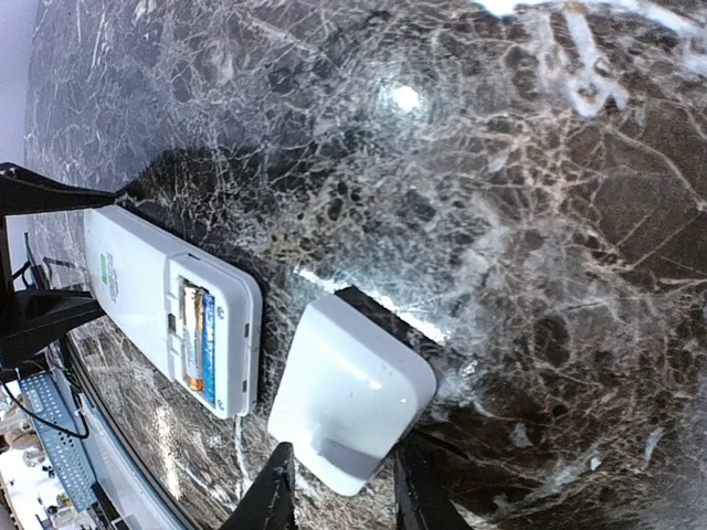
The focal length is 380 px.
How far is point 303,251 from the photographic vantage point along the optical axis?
3.99 inches

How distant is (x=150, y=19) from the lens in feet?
0.434

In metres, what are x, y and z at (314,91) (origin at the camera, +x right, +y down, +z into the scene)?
(-0.007, -0.044, 0.089)

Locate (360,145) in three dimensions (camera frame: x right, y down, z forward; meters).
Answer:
(0.004, -0.028, 0.084)

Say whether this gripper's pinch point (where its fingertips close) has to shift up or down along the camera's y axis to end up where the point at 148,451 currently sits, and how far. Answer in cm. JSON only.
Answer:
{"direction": "down", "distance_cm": 9.6}

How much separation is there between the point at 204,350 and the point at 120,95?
14.2 cm

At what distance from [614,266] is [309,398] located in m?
0.077

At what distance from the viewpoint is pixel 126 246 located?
13.7cm

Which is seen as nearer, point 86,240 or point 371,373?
point 371,373

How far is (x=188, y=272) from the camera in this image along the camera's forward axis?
0.113 m

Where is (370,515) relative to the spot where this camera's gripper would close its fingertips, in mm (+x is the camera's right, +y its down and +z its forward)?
(9, 32, 15)

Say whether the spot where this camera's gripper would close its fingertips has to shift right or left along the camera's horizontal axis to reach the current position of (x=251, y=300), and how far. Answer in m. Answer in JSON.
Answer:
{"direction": "left", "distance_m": 0.028}

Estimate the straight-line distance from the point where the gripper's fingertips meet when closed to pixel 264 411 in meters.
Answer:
0.047

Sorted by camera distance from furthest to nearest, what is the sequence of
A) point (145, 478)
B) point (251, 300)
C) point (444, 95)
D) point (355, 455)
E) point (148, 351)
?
point (145, 478) → point (148, 351) → point (251, 300) → point (355, 455) → point (444, 95)

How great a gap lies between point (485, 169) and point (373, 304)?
4.1 centimetres

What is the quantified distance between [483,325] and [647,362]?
36mm

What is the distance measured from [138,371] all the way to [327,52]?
0.215m

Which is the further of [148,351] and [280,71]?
[148,351]

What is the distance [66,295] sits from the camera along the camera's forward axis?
0.182 m

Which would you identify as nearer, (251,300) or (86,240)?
(251,300)

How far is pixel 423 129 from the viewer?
74mm

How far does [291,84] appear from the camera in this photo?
0.304 feet

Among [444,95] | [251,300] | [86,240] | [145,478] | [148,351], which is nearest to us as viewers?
[444,95]

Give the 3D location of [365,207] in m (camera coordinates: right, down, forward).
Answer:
(0.005, -0.014, 0.087)

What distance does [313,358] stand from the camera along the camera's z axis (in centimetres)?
9.0

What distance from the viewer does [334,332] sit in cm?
8.6

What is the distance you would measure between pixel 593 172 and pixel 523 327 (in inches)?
1.31
